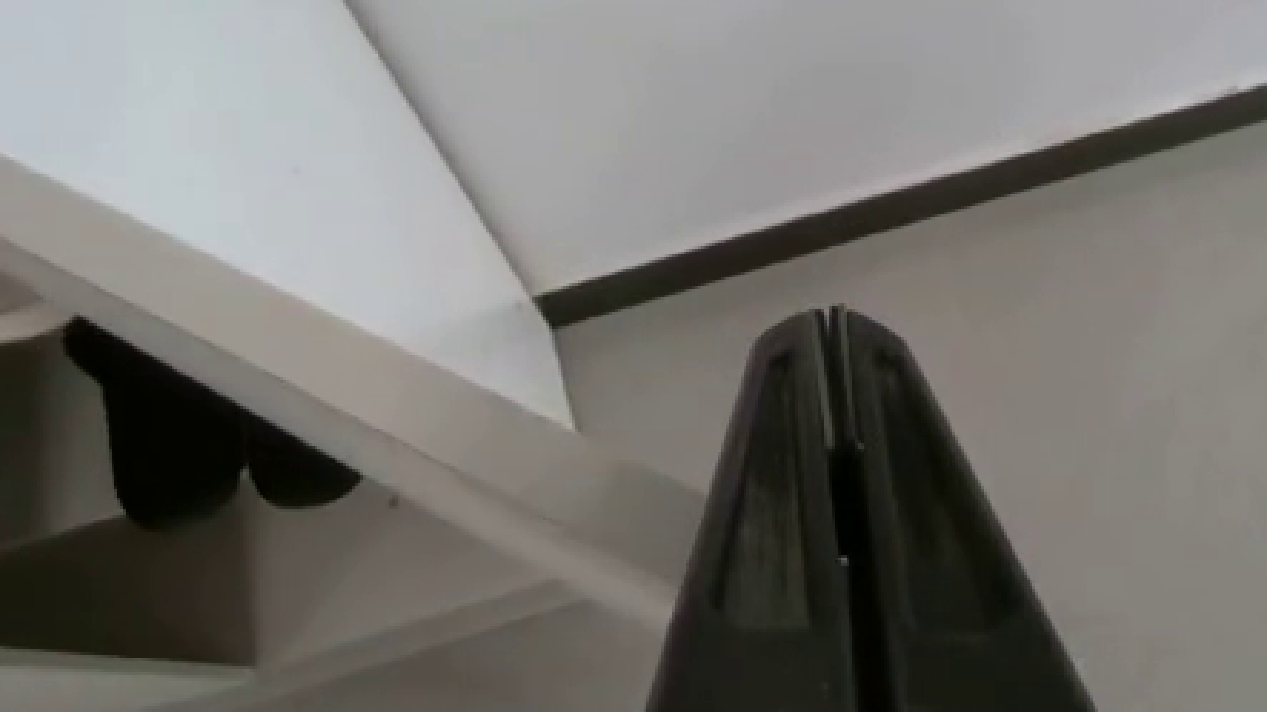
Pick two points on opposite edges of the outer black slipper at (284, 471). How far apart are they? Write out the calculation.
Actual span ≈ 5.7 cm
Edge pixels: (247, 450), (334, 500)
Span in pixels = sqrt((334 - 247)^2 + (500 - 450)^2) = 100 px
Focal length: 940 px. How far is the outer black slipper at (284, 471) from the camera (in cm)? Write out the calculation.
Depth = focal length * actual span / span in pixels = 940 * 5.7 / 100 = 53.6 cm
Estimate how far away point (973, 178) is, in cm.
94.2
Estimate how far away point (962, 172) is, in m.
0.93
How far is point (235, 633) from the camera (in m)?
0.75
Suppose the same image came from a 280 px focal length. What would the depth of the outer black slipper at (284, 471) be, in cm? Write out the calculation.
Depth = focal length * actual span / span in pixels = 280 * 5.7 / 100 = 16.0 cm
